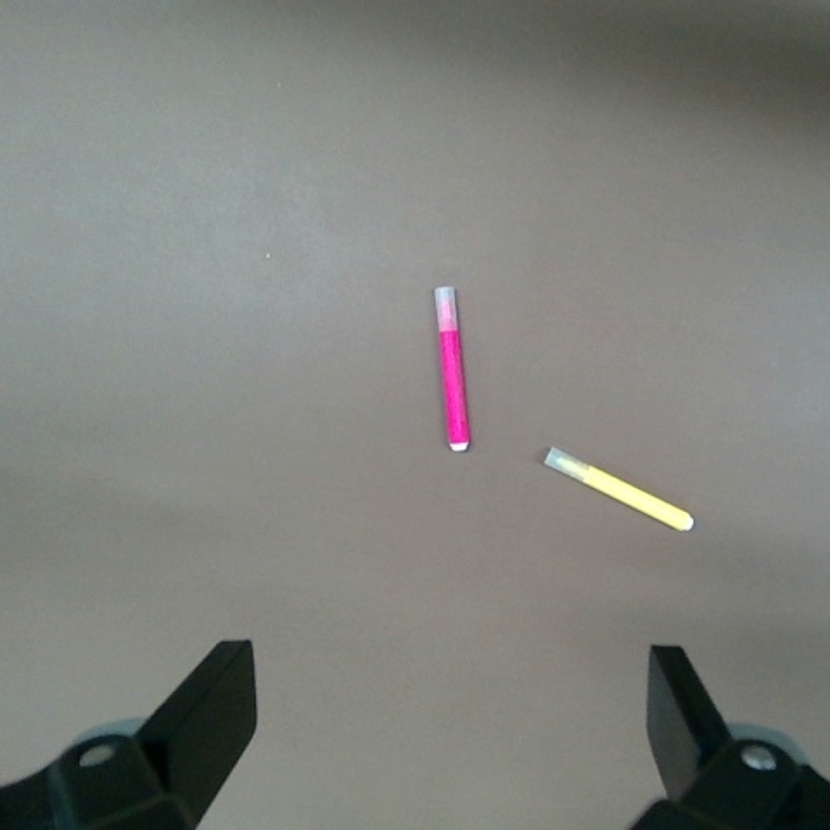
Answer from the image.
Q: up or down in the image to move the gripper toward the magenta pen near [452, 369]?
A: up
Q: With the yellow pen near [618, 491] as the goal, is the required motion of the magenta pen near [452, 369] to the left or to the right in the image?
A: right
